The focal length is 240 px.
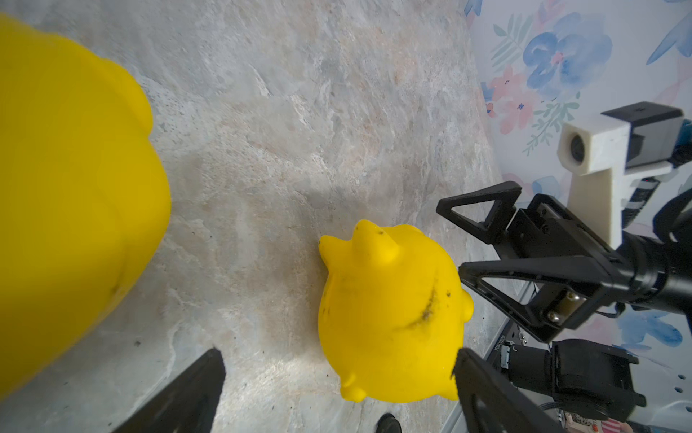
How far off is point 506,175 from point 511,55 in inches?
10.33

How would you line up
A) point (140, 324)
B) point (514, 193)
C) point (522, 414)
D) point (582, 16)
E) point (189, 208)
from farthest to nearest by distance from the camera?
point (582, 16), point (514, 193), point (189, 208), point (140, 324), point (522, 414)

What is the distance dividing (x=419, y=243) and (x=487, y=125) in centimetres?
54.7

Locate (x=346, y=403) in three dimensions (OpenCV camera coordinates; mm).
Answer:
(5, 146, 206)

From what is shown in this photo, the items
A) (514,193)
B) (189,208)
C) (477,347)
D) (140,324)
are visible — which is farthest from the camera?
(477,347)

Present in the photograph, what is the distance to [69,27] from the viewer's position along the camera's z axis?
13.0 cm

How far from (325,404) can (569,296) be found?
0.629 ft

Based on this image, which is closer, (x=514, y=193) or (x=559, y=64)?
(x=514, y=193)

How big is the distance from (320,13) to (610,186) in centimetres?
29.0

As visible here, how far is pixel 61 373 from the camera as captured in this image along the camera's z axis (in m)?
0.11

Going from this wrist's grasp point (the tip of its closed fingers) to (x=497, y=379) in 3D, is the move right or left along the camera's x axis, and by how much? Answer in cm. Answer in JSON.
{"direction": "right", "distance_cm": 4.7}

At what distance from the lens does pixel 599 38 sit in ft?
1.54

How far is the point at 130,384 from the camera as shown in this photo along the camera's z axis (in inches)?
4.90

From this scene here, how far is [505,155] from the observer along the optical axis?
2.004ft

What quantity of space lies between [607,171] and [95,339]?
31.7 cm

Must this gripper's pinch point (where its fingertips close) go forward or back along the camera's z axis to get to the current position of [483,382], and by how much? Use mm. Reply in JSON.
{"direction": "back", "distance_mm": 21}

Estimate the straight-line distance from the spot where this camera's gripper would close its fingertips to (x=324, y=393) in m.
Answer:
0.13

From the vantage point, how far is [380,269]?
0.15 m

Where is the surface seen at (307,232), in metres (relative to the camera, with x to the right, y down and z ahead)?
(-0.029, 0.010, 0.207)

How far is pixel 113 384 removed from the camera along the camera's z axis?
121 millimetres

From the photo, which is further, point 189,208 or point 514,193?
point 514,193

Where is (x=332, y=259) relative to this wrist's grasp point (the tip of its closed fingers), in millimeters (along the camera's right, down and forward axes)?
(-6, -24, 77)

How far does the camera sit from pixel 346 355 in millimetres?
146

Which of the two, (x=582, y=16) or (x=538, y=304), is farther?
(x=582, y=16)

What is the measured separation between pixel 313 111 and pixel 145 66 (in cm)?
12.4

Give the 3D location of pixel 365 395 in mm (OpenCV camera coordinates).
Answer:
(15, 101, 149)

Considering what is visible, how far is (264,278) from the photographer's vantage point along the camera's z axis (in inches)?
6.97
